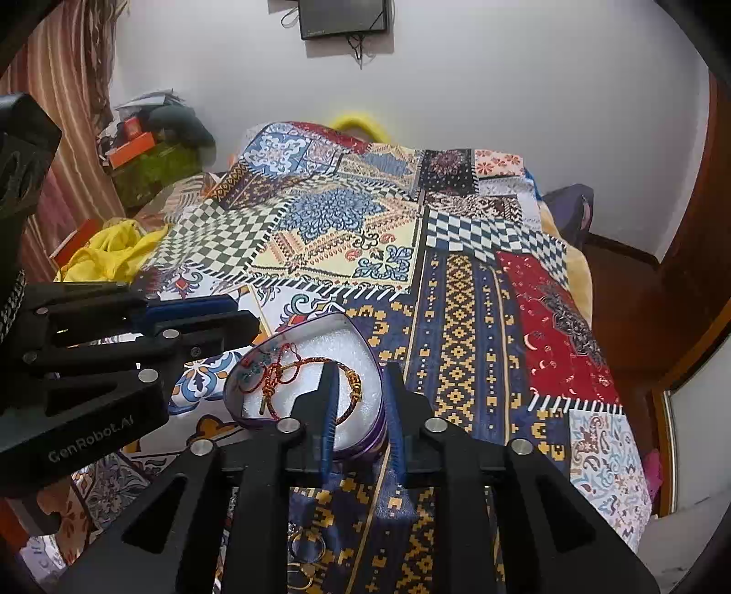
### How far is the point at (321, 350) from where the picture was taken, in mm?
186 mm.

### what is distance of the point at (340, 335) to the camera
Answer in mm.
189 mm.

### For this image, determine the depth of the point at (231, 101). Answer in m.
1.17 m.

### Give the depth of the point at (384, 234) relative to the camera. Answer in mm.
291 mm.

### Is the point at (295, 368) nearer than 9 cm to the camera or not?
No.

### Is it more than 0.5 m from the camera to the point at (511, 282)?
No.

